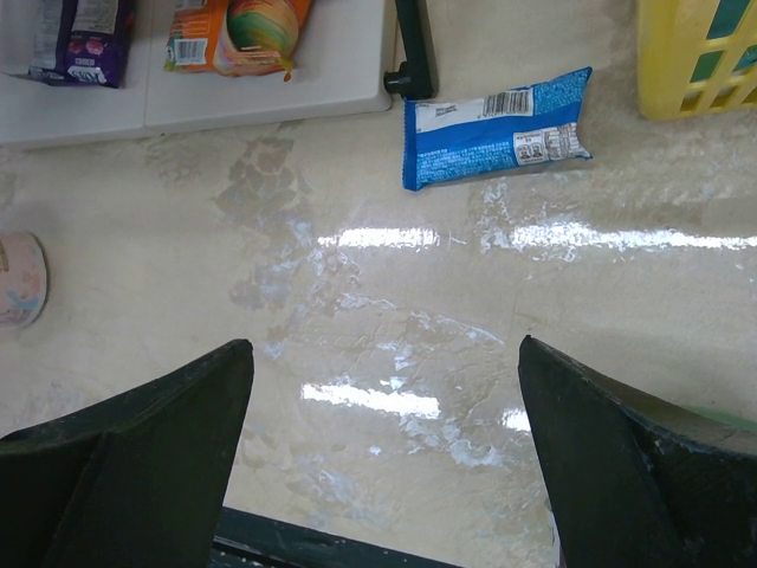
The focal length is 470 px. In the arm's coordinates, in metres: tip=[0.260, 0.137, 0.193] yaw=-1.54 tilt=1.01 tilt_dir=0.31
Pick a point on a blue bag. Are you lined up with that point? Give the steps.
Blue bag: pixel (518, 127)
Where the gripper would land if it went straight down: (495, 336)
Gap right in the image: about 0.024 m
Gap up in the image: about 0.126 m
Image right, in the arm's axes = (cos(yaw), sin(yaw)) = (cos(-1.54), sin(-1.54)) = (0.031, -1.000)
Image up, in the arm's axes = (-sin(yaw), cos(yaw)) = (1.000, 0.031)
Move = gap right * image right + gap up * image up = 0.024 * (0.031, -1.000) + 0.126 * (1.000, 0.031) = (0.127, -0.020) m
Goal = tip + move = (0.260, 0.137) + (0.127, -0.020) = (0.387, 0.117) m
Distance to move = sqrt(0.127^2 + (-0.020)^2) = 0.129 m
Lined up (within 0.02 m)? 0.129 >= 0.02, so no
